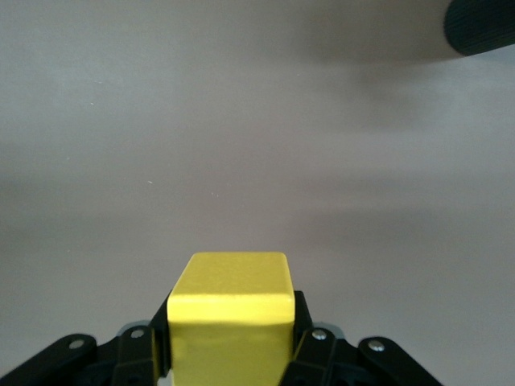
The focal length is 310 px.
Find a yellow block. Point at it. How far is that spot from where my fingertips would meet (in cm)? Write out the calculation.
Where the fingertips would meet: at (238, 307), depth ≈ 16.4 cm
Yellow block: at (231, 301), depth ≈ 13.2 cm
Ahead = object depth - fingertip depth = 13.2 - 16.4 = -3.2 cm
Right of the fingertips ≈ -0.1 cm
Down from the fingertips ≈ -1.4 cm
Total distance = sqrt(ahead^2 + right^2 + down^2) = sqrt((-3.2)^2 + (-0.1)^2 + (-1.4)^2) = 3.5 cm
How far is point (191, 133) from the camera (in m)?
0.486
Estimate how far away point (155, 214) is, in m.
0.515
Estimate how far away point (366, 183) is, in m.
0.518
